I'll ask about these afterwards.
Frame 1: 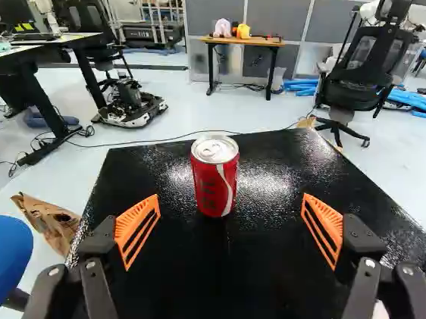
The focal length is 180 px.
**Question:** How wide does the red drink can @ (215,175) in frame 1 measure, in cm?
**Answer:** 5 cm.

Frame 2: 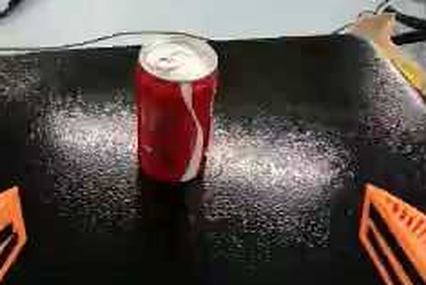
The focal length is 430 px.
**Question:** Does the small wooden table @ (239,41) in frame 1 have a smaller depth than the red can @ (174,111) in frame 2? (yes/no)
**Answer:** No.

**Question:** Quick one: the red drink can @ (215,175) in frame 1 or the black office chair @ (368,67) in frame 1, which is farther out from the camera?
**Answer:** The black office chair.

